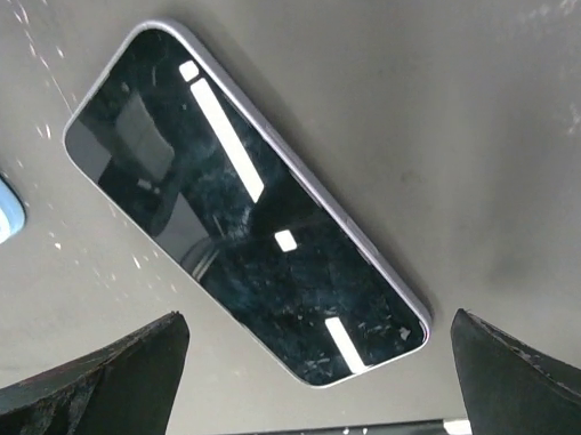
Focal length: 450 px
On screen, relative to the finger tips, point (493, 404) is lower.
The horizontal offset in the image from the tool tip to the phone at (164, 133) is 5 cm left.
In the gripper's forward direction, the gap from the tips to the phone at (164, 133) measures 5 cm.
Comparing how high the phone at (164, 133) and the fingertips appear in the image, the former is higher.
